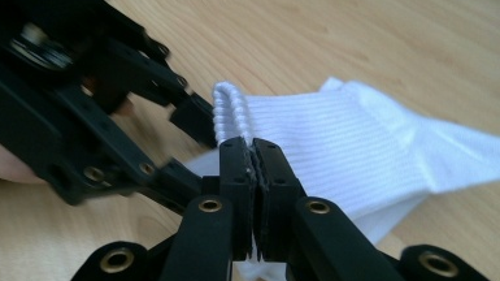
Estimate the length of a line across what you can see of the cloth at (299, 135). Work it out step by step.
Physical span ≈ 13.8 cm
Endpoints: (214, 102), (441, 192)
Span in the image = √((441 − 214)² + (192 − 102)²) = 244 px
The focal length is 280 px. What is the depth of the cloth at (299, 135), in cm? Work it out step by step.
Distance from the camera = focal length × physical span ÷ span in the image = 280 × 13.8 ÷ 244 = 15.8 cm
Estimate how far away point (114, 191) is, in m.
0.108
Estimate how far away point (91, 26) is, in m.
0.115
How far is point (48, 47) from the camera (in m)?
0.089
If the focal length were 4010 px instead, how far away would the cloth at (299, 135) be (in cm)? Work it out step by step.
Distance from the camera = focal length × physical span ÷ span in the image = 4010 × 13.8 ÷ 244 = 226.8 cm
